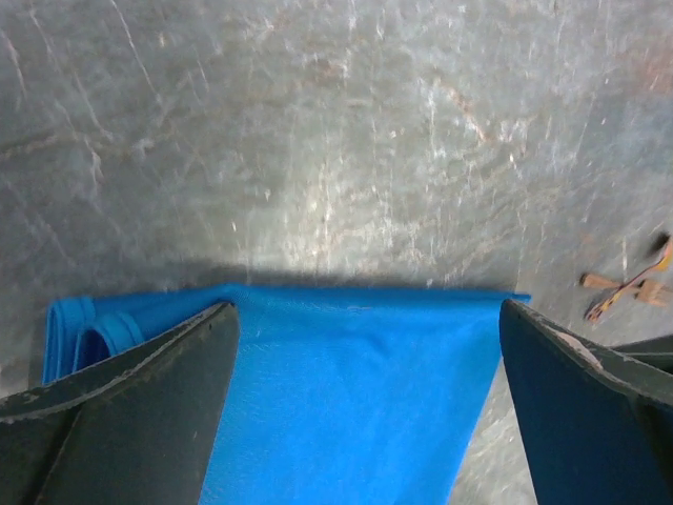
Q1. Find the depth of the point at <286, 483>. Report lengths in cm.
A1. 20.7 cm.

Q2. camera to the point at <24, 340> distance pls
Report lengths in cm.
A2. I'd estimate 12.9 cm.

Q3. Pick the farther one: the point at <9, 86> or the point at <561, 72>.
A3. Looks like the point at <561, 72>.

Q4. Estimate, in the real 3D scene, the distance from the point at <9, 86> to the point at <390, 437>. Report lengths in cm.
A4. The distance is about 22.1 cm.

Q5. Tell me how far into the scene the point at <133, 134> sits, measured from the camera. Report lengths in cm.
A5. About 12.6 cm.

